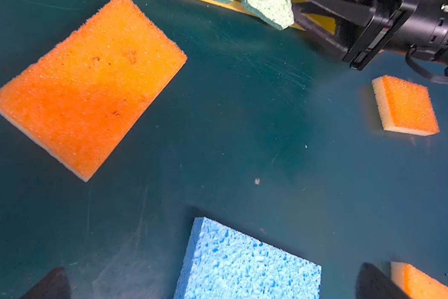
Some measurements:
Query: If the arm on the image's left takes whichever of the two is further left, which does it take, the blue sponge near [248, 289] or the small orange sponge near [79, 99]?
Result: The small orange sponge
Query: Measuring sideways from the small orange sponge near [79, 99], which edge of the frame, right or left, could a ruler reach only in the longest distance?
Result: Right
